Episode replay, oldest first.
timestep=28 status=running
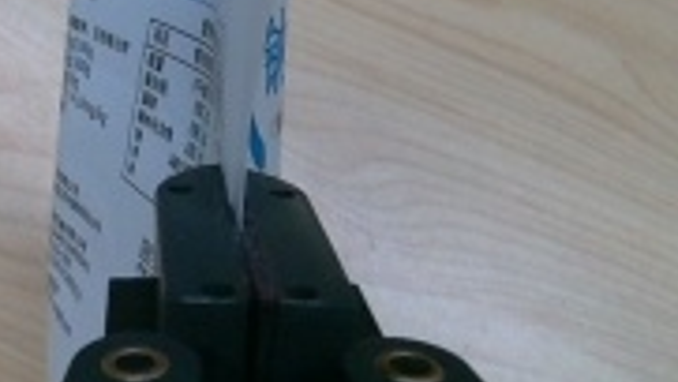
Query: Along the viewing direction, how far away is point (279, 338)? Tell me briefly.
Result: Depth: 3.1 inches.
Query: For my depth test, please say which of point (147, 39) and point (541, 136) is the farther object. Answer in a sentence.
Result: I think point (541, 136).
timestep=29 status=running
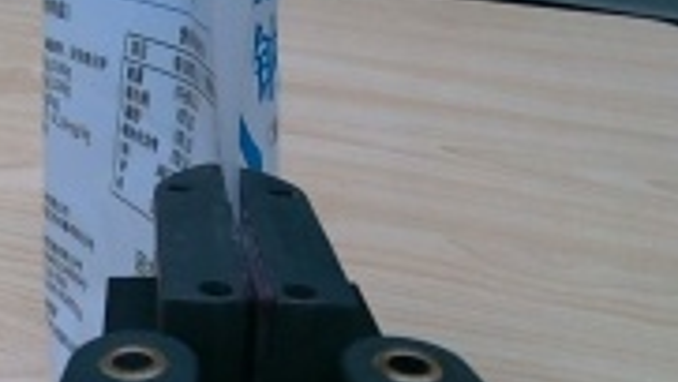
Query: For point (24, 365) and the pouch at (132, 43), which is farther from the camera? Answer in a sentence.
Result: My answer is point (24, 365).
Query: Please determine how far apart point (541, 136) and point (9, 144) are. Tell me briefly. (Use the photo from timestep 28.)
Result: 6.3 inches or so.
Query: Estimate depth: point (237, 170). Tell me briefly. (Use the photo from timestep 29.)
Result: About 4.7 inches.
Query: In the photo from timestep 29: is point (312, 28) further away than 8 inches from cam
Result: yes
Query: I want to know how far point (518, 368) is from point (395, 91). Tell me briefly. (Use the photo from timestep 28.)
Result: Roughly 3.5 inches.
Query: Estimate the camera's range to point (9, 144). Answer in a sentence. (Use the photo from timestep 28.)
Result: It's 8.7 inches away.
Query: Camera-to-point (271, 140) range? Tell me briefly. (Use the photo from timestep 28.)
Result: Looks like 5.0 inches.
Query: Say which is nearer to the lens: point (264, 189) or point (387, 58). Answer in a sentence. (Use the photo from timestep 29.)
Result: I'd say point (264, 189).
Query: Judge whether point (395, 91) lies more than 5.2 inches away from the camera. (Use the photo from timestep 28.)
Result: yes
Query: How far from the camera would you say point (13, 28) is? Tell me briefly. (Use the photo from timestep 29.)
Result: Roughly 15.8 inches from the viewpoint.
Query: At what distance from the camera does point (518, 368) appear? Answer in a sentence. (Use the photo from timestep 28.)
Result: It's about 9.4 inches away.
